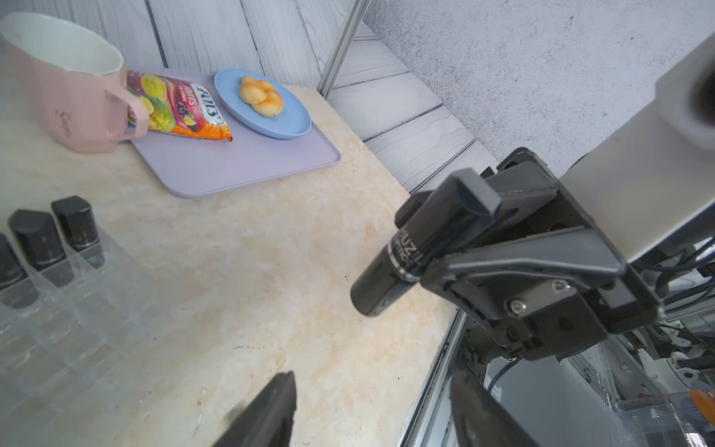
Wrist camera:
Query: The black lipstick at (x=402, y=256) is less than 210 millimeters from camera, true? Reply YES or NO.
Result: YES
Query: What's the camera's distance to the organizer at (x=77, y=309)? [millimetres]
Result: ~229 millimeters
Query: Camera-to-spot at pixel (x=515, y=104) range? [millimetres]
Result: ~611 millimeters
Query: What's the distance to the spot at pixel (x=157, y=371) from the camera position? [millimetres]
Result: ~236 millimeters
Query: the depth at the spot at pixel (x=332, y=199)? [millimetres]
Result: ~519 millimeters
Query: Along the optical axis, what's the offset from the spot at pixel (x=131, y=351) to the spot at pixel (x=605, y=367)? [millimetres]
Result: ~573 millimeters
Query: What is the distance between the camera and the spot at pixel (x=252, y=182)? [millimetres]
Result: ~421 millimeters
